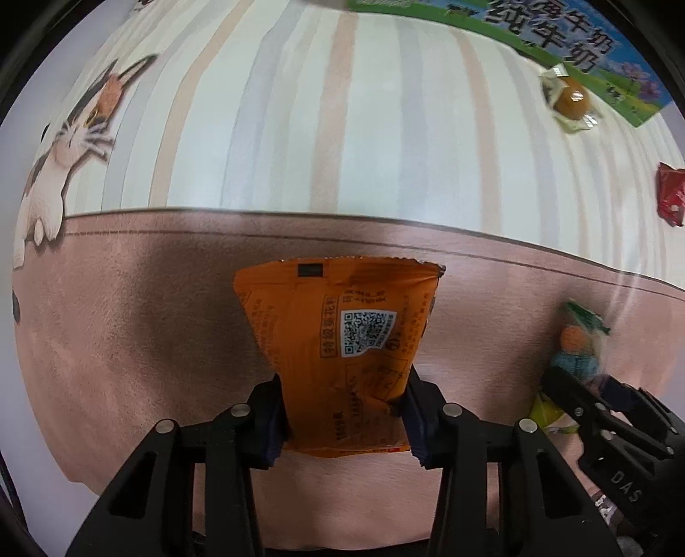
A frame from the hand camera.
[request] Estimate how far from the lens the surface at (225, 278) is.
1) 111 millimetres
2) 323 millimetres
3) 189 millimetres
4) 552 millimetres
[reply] 1)
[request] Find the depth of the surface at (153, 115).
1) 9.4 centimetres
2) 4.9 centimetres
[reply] 1)
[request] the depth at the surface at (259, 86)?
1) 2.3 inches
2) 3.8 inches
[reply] 2)
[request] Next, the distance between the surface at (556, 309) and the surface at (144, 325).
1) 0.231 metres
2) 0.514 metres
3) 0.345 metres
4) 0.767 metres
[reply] 1)
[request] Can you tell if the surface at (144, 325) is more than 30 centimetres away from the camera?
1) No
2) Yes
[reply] 1)
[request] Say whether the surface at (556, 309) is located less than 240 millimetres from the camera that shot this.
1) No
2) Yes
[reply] 2)
